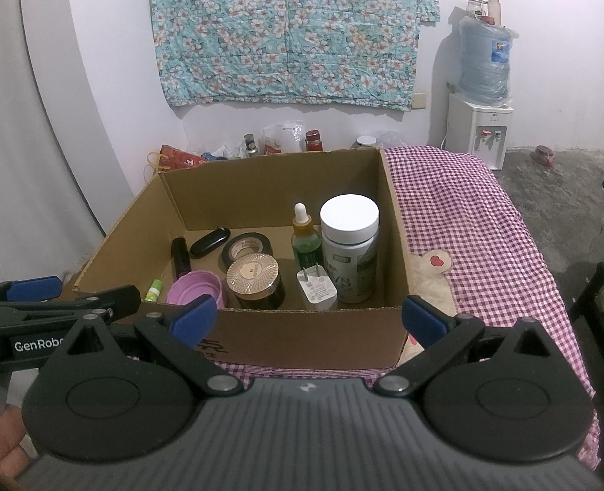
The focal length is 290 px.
A string stretched from the checked pink cloth located at [479, 224] to the gold-lidded jar located at [254, 280] would measure 13 inches.
From where the picture was taken, the gold-lidded jar located at [254, 280] is about 8 inches away.
Of the point at [328, 403] and the checked pink cloth located at [479, 224], the one with the larger depth is the checked pink cloth located at [479, 224].
